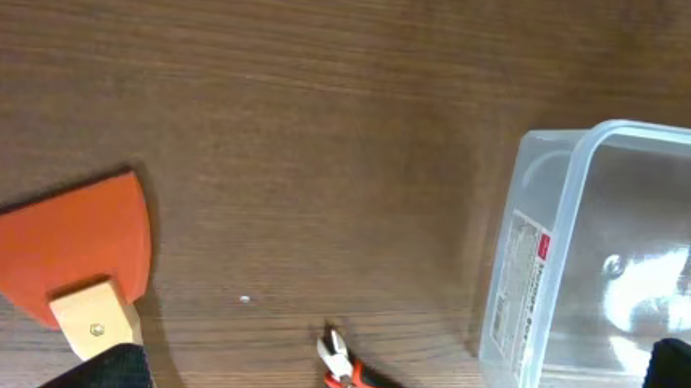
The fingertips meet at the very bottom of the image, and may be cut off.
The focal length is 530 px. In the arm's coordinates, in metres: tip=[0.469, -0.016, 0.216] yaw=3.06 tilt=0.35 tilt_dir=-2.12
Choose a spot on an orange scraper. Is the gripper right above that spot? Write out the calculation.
Orange scraper: at (58, 253)
Where the gripper would land: (339, 187)
Gap right in the picture ≈ -0.157 m
Gap up in the picture ≈ -0.035 m
Picture right, in the arm's axes = (cos(yaw), sin(yaw)) = (cos(3.06), sin(3.06)) = (-0.997, 0.082)
Picture up, in the arm's axes = (-sin(yaw), cos(yaw)) = (-0.082, -0.997)
Move = gap right × picture right + gap up × picture up = -0.157 × (-0.997, 0.082) + (-0.035) × (-0.082, -0.997) = (0.159, 0.022) m
New position = tip + move = (0.469, -0.016) + (0.159, 0.022) = (0.628, 0.006) m
Length of the move = √(0.159² + 0.022²) = 0.161 m
Lined up (within 0.02 m)? 0.161 ≥ 0.02, so no
